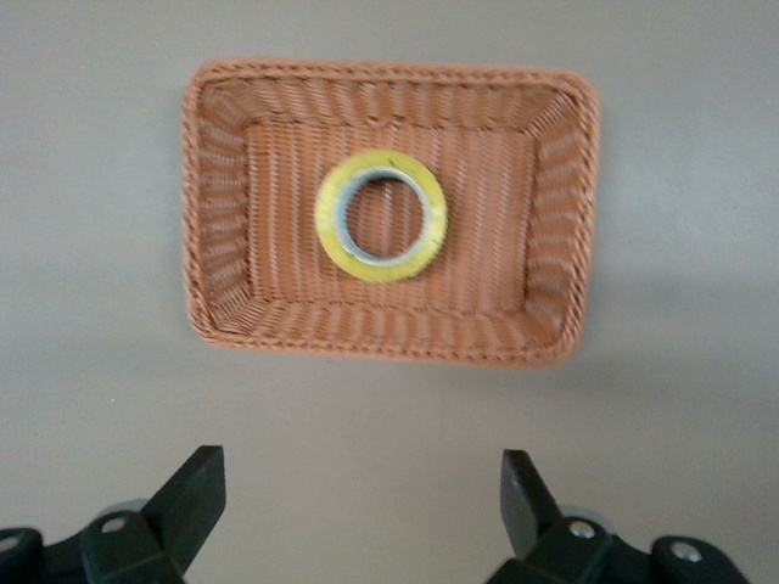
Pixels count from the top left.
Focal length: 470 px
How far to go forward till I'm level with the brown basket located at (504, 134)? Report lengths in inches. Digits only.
11
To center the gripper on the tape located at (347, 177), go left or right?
left
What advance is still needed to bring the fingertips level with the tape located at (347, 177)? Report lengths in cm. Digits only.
25
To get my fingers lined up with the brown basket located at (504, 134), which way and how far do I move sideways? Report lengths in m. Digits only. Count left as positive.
-0.11
